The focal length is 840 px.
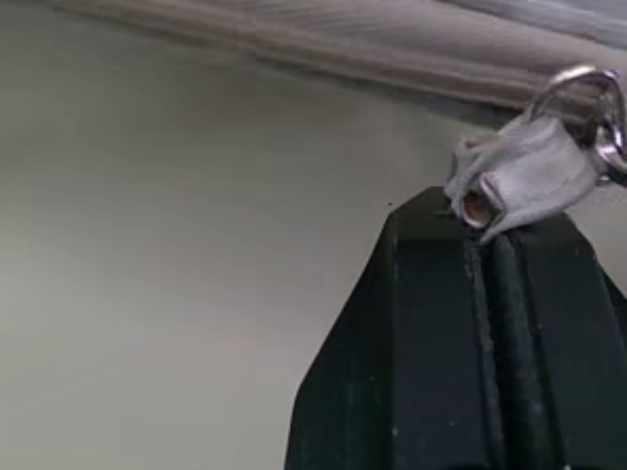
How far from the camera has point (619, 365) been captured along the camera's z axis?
6.3cm

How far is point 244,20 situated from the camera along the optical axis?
0.271 ft

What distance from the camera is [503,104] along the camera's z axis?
8.4 cm

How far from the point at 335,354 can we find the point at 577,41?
0.04m

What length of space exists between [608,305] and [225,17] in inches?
1.79

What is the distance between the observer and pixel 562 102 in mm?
81

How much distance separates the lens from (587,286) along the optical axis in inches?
2.70

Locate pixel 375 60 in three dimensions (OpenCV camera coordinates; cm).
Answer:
(0.6, -1.8, 8.4)

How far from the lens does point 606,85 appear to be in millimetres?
82

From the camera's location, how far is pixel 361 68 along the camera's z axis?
84 millimetres

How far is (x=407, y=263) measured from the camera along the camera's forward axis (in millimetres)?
71

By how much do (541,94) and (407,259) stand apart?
0.02 m

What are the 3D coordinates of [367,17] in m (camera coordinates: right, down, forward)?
(0.005, -0.022, 0.082)

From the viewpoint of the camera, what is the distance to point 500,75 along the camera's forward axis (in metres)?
0.08

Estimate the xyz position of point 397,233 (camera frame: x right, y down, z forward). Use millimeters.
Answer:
(8, 0, 74)
